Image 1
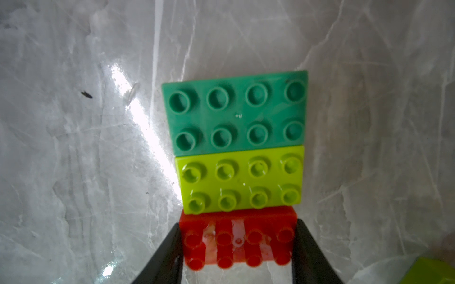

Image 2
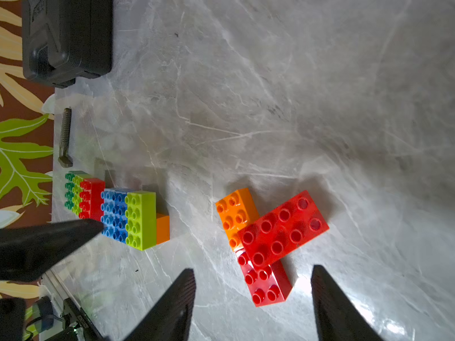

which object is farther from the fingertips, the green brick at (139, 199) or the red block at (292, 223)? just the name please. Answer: The green brick
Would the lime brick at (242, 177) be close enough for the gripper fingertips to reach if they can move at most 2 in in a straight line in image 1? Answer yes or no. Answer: Yes
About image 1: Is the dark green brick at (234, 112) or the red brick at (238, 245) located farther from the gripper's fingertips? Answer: The dark green brick
